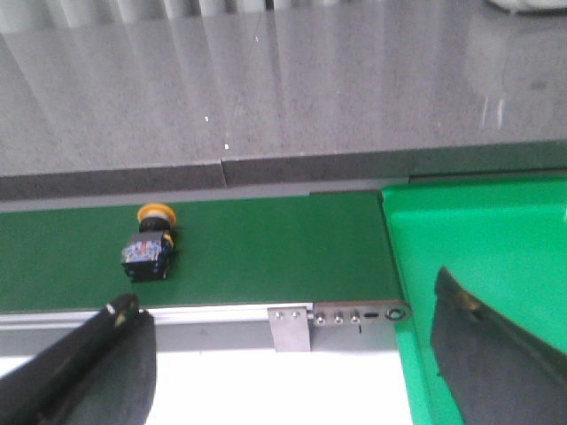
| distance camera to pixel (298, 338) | 40.1cm |
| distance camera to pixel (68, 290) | 41.0cm |
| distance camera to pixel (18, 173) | 53.6cm |
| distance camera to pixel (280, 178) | 52.8cm |
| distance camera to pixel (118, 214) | 48.7cm |
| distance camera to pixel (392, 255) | 41.1cm |
